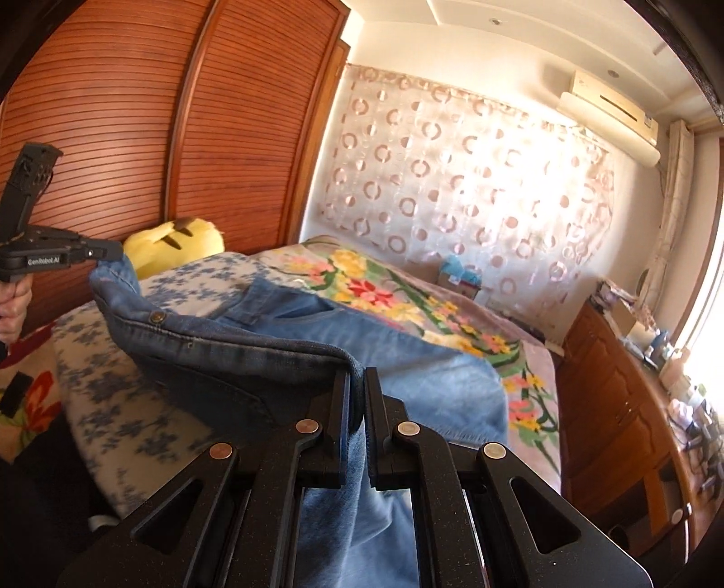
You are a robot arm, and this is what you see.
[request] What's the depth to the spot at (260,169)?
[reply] 110.6 cm.
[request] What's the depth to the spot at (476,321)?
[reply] 125.8 cm.
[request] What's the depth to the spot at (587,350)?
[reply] 134.2 cm.
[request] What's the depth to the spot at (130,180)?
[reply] 62.6 cm.
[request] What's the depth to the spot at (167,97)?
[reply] 57.1 cm.
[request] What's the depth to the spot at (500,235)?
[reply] 179.8 cm.
